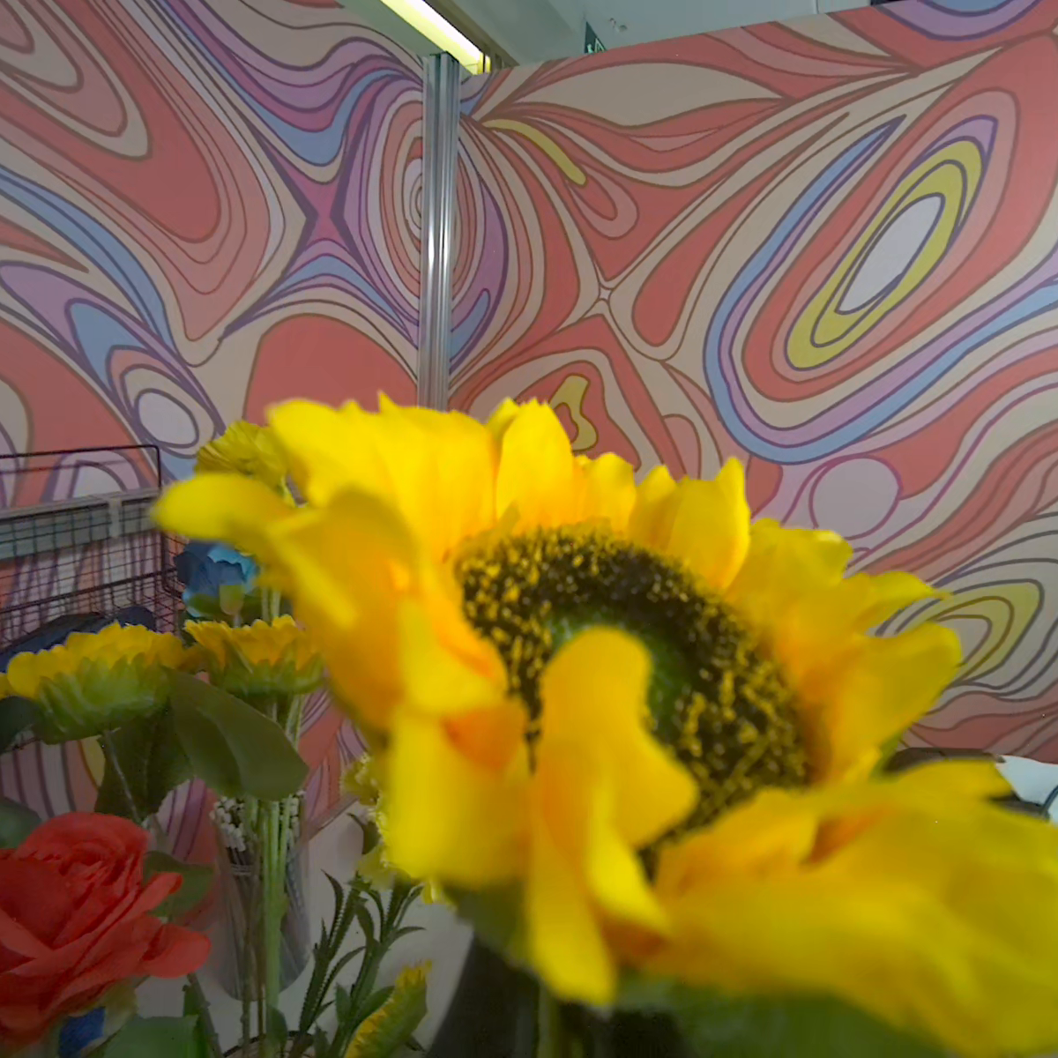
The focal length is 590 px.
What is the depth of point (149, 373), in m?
0.562
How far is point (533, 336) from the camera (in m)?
0.812
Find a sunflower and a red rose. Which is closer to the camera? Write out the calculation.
Sunflower: at (95, 681), depth ≈ 29.9 cm
Red rose: at (54, 901), depth ≈ 21.1 cm
Compare the depths: 21.1 < 29.9
Closer to the camera: red rose
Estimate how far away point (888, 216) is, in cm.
60.5
